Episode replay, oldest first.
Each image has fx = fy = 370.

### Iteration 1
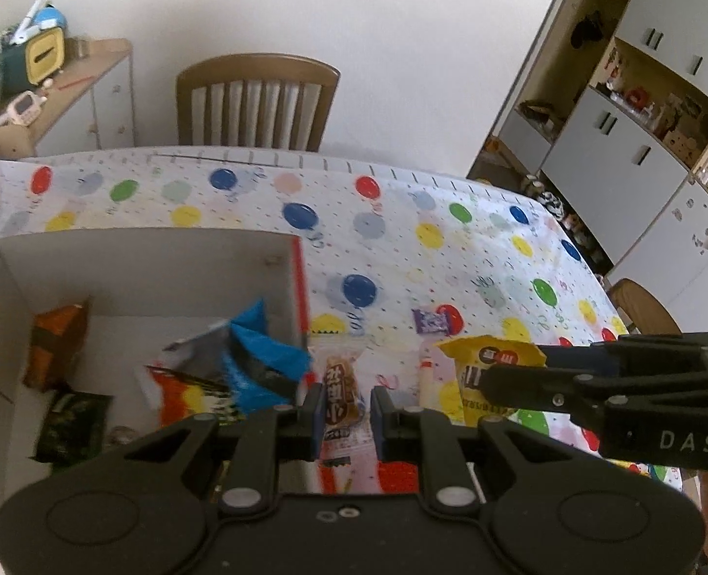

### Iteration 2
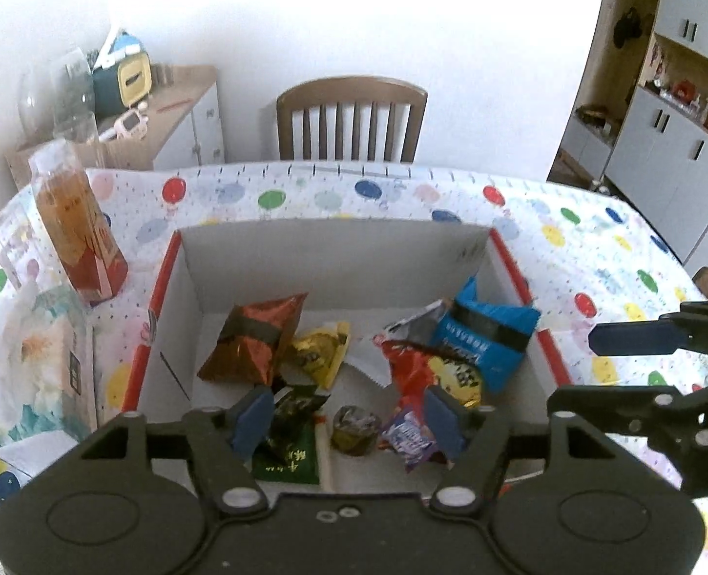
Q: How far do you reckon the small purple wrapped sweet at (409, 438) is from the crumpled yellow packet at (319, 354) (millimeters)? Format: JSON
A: {"answer_mm": 102}
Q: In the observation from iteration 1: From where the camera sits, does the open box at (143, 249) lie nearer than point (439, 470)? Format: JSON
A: {"answer": false}
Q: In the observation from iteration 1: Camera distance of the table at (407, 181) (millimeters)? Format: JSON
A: {"answer_mm": 562}
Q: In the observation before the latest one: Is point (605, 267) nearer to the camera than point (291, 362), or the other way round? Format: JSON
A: {"answer": "point (291, 362)"}
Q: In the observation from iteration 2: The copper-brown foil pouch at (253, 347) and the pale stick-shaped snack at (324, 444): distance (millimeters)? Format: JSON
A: {"answer_mm": 91}
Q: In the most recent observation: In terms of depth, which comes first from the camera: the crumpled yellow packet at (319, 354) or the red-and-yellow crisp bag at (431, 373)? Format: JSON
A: {"answer": "red-and-yellow crisp bag"}
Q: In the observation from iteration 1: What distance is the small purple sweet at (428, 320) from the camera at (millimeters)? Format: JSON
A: {"answer_mm": 387}
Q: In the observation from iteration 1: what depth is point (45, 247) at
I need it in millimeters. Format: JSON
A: {"answer_mm": 212}
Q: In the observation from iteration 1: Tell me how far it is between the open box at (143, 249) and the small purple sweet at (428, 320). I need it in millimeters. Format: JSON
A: {"answer_mm": 288}
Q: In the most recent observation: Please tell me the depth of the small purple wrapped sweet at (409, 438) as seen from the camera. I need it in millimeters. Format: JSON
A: {"answer_mm": 219}
